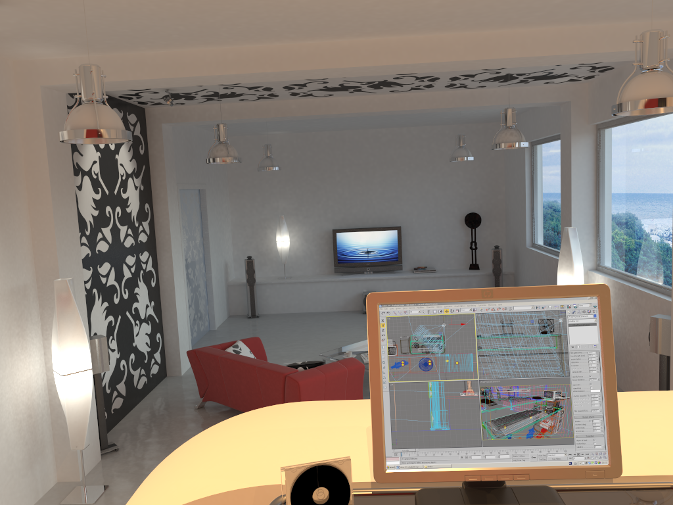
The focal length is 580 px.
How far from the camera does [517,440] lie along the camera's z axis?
1087 mm

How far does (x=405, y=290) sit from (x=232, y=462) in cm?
991

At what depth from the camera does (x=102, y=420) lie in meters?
5.47

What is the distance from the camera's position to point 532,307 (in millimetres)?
1101

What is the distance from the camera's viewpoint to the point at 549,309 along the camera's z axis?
110cm

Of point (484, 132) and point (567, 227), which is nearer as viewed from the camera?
point (567, 227)

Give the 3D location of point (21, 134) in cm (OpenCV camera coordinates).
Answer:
(-252, -94, 467)

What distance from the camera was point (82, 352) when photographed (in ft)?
15.0

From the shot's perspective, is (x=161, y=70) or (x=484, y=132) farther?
(x=484, y=132)

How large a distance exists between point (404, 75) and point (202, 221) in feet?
17.0

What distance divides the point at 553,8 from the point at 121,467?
16.6ft

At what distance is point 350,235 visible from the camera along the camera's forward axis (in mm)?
11514

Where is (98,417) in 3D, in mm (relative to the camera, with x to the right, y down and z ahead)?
(-2227, 1545, 5449)

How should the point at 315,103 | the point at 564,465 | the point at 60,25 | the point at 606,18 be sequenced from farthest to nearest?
the point at 315,103 → the point at 606,18 → the point at 60,25 → the point at 564,465

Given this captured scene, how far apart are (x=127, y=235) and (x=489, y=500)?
6.17 m

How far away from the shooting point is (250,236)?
11.8m

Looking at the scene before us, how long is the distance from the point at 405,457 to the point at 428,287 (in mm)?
10234

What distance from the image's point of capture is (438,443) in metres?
1.10

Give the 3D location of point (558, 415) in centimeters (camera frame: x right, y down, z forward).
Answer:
(41, 30, 109)

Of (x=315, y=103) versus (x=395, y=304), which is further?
(x=315, y=103)

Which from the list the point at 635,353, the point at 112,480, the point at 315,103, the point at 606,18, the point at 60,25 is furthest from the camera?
the point at 315,103

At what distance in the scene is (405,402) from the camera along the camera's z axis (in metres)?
1.10

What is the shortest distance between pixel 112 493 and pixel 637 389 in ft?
17.0
